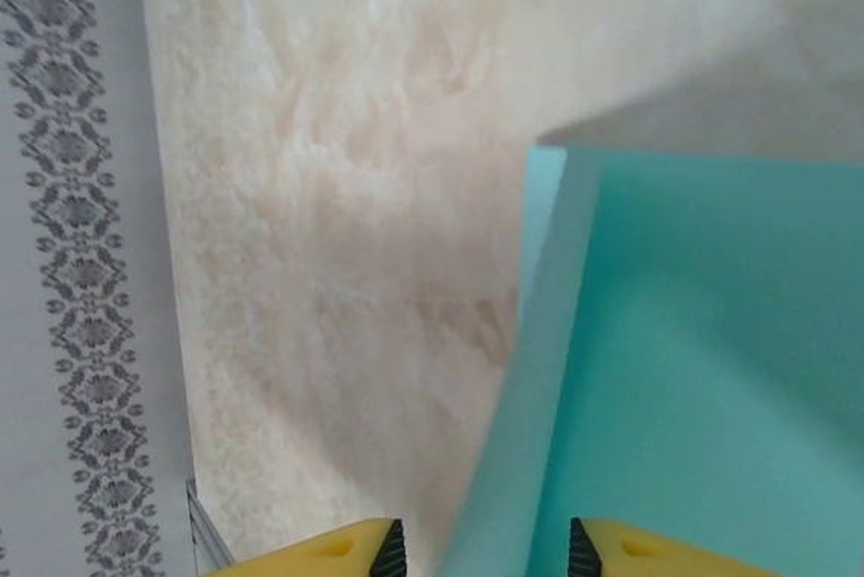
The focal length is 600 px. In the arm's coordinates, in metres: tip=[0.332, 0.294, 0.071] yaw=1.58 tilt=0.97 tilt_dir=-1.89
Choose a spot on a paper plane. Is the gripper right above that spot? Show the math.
Paper plane: pixel (727, 376)
Where the gripper would land: (711, 454)
Error right in the picture: about 0.002 m
Error up in the picture: about 0.018 m
Picture right, in the arm's axes = (cos(yaw), sin(yaw)) = (cos(1.58), sin(1.58)) = (-0.009, 1.000)
Picture up, in the arm's axes = (-sin(yaw), cos(yaw)) = (-1.000, -0.009)
Move = error right * picture right + error up * picture up = 0.002 * (-0.009, 1.000) + 0.018 * (-1.000, -0.009) = (-0.018, 0.002) m
New position = tip + move = (0.332, 0.294) + (-0.018, 0.002) = (0.314, 0.296) m
Distance to move = sqrt((-0.018)^2 + 0.002^2) = 0.018 m
Lined up (within 0.02 m)? 0.018 < 0.02, so yes
